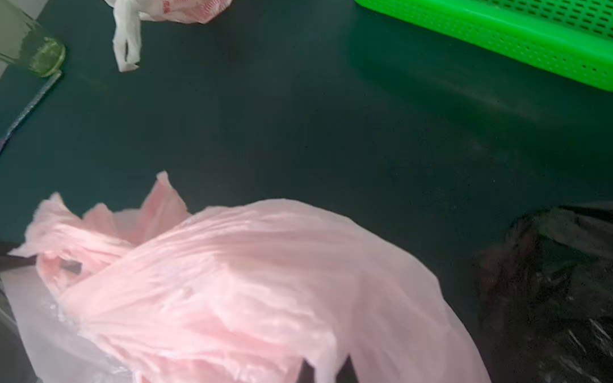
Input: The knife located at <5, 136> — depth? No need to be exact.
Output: 57 centimetres.
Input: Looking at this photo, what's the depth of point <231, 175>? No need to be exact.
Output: 43 centimetres.
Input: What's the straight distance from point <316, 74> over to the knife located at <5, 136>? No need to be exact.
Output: 48 centimetres.
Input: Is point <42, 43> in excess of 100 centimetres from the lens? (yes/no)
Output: No.
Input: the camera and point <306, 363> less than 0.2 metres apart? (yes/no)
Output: Yes.
